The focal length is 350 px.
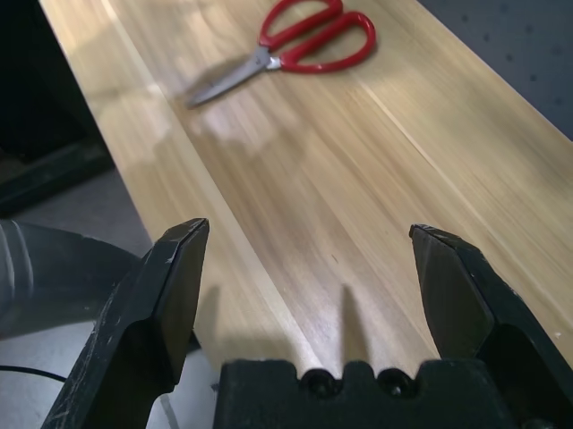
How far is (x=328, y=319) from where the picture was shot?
0.667 ft

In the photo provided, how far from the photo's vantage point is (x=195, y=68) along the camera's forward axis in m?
0.28

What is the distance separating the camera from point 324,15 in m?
0.30

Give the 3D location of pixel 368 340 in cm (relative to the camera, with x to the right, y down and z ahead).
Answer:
(4.9, 7.2, 19.8)

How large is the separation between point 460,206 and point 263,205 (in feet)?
0.42

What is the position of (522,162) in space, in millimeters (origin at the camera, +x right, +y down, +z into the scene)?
(167, -34, 243)

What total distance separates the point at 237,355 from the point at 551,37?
281 mm

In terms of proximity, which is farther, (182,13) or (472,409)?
(182,13)

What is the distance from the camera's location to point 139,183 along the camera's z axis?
241mm

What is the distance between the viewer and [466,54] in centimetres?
28.3

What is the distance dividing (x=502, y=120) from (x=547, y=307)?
5.28 inches

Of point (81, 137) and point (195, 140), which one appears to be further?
point (81, 137)

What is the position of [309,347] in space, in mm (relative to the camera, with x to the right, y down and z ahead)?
(16, 76, 197)

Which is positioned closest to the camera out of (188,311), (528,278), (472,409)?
(472,409)

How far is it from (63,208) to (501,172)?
94.7cm

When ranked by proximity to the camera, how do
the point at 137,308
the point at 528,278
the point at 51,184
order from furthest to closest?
the point at 51,184 > the point at 528,278 > the point at 137,308

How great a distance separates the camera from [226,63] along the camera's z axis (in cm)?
28.5

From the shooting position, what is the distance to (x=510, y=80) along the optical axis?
0.27 m

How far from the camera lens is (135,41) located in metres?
0.30

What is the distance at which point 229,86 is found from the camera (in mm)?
272

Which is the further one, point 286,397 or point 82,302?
point 82,302

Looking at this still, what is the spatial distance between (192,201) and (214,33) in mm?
158

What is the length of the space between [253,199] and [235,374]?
18.0cm
